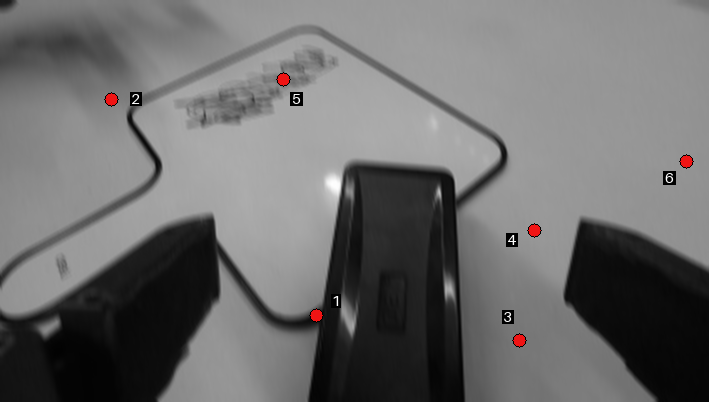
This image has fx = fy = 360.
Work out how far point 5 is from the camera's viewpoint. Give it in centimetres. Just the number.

26.0

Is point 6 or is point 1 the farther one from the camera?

point 6

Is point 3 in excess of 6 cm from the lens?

Yes.

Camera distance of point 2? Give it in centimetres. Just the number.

26.4

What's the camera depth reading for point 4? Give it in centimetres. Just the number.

17.7

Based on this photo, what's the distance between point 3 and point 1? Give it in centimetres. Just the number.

8.4

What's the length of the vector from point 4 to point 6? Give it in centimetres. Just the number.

10.0

